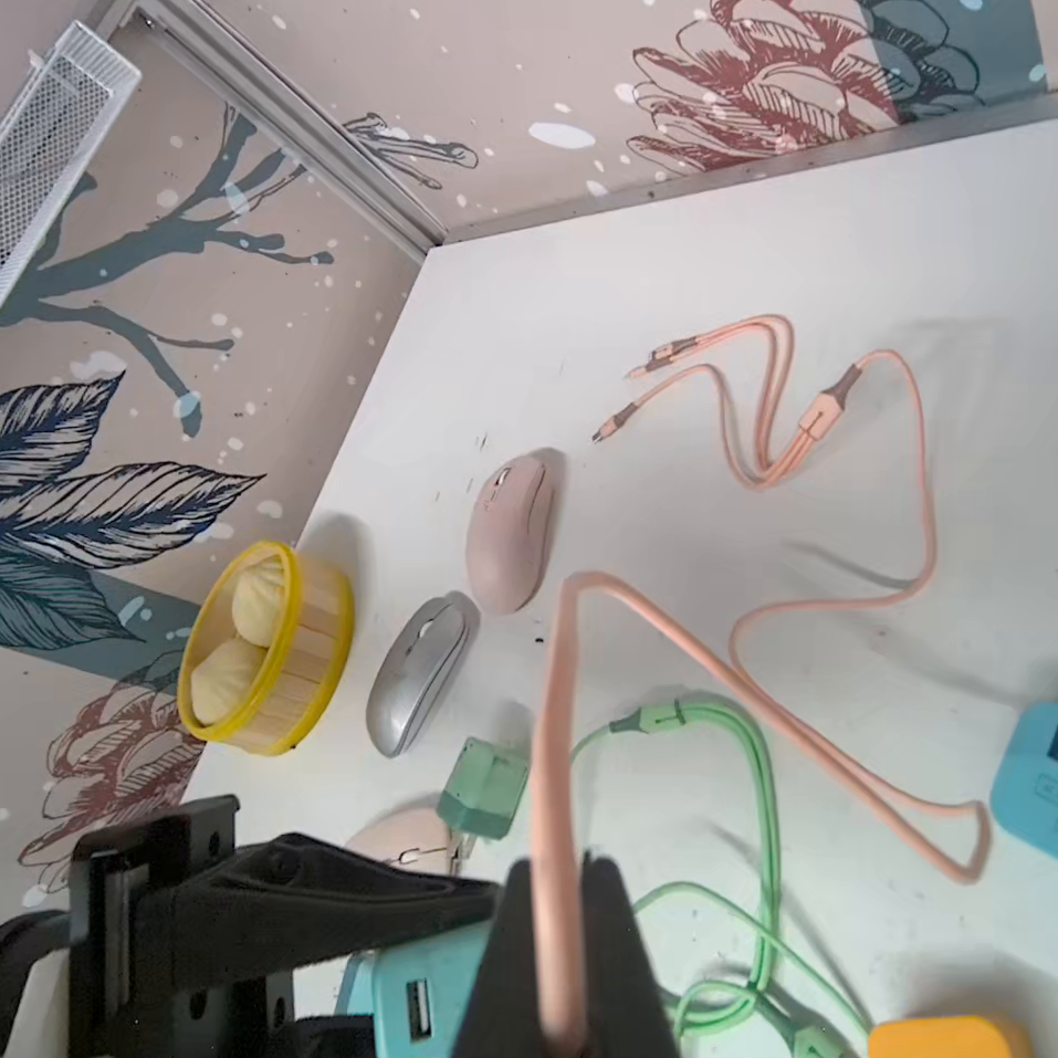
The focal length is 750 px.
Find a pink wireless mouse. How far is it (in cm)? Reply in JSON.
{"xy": [513, 515], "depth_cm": 52.2}
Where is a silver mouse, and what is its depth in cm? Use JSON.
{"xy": [425, 658], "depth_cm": 53.5}
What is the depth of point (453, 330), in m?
0.74
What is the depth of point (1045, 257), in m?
0.38
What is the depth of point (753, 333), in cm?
48.9
